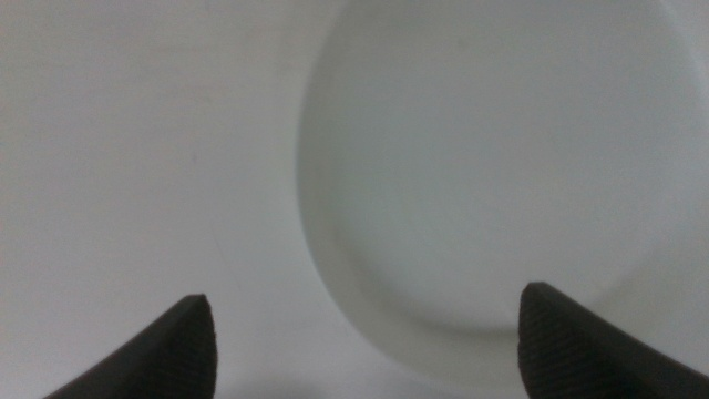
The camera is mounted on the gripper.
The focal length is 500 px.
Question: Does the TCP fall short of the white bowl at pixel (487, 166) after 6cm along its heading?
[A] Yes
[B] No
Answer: [A] Yes

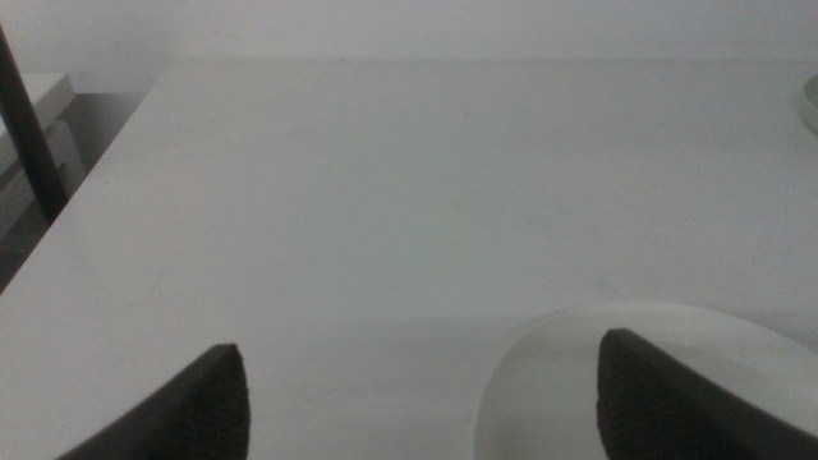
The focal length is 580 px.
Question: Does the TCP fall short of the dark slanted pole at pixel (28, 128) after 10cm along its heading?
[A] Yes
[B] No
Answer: [A] Yes

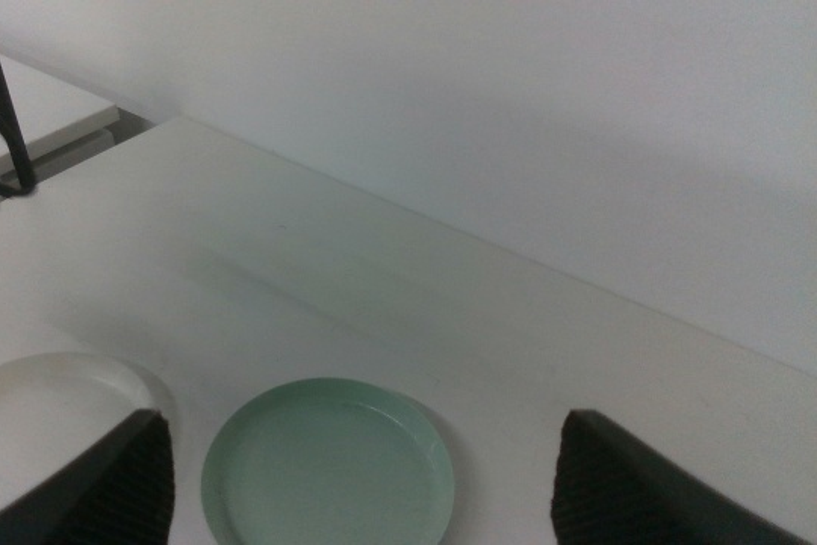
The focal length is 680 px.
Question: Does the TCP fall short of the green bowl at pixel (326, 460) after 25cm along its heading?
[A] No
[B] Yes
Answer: [B] Yes

